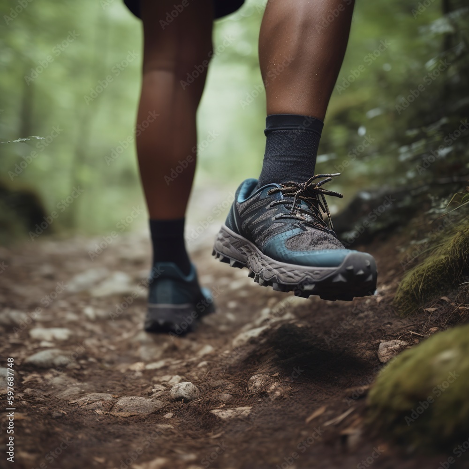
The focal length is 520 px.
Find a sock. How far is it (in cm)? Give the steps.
Location: (290, 147)
Edges: (277, 182), (302, 116)
Size in pixels = √((302 − 277)² + (182 − 116)²) = 71 px
Real size ≈ 10.9 cm
Depth = focal length × real size / size in pixels = 520 × 10.9 / 71 = 79.8 cm
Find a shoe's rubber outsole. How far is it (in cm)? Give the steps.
Location: (299, 276)
Edges: (213, 252), (375, 287)
Size in pixels = √((375 − 213)² + (287 − 252)²) = 166 px
Real size ≈ 22.5 cm
Depth = focal length × real size / size in pixels = 520 × 22.5 / 166 = 70.5 cm
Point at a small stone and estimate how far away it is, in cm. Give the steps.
Location: (137, 404)
Edges: (112, 406), (164, 404)
Size in pixels = √((164 − 112)² + (406 − 404)²) = 52 px
Real size ≈ 7.1 cm
Depth = focal length × real size / size in pixels = 520 × 7.1 / 52 = 71.0 cm
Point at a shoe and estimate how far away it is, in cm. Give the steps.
Location: (292, 242)
Edges: (232, 207), (374, 288)
Size in pixels = √((374 − 232)² + (288 − 207)²) = 163 px
Real size ≈ 24.0 cm
Depth = focal length × real size / size in pixels = 520 × 24.0 / 163 = 76.6 cm
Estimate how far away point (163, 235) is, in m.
1.01
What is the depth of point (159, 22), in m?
0.96
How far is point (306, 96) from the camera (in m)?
0.77
